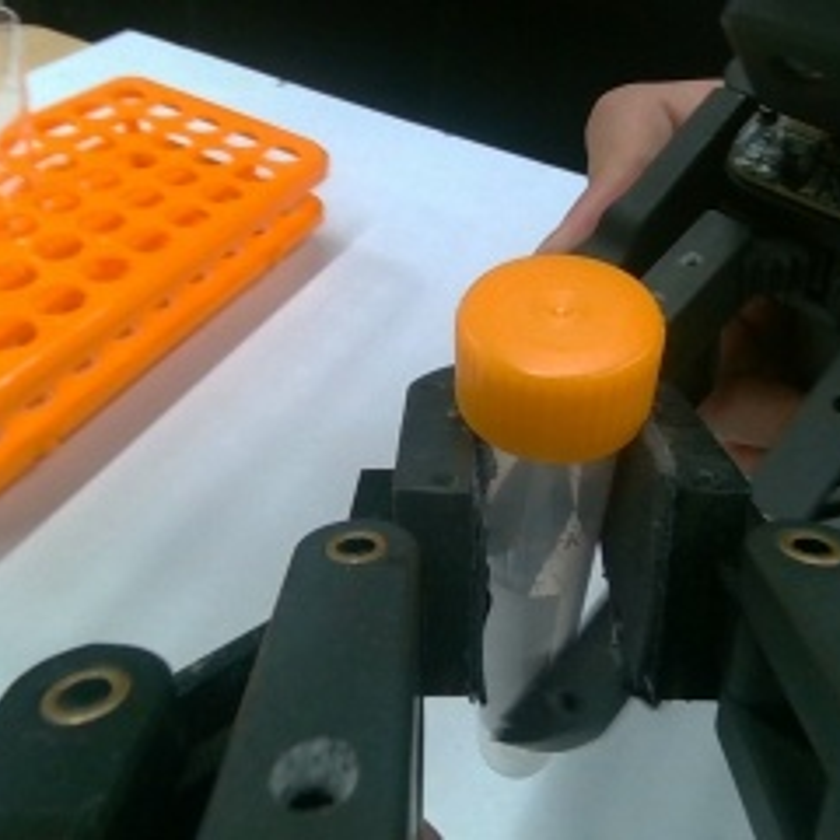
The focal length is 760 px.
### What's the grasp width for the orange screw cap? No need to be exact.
About 2 centimeters.

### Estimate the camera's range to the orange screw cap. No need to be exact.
The camera is 8 centimeters from the orange screw cap.

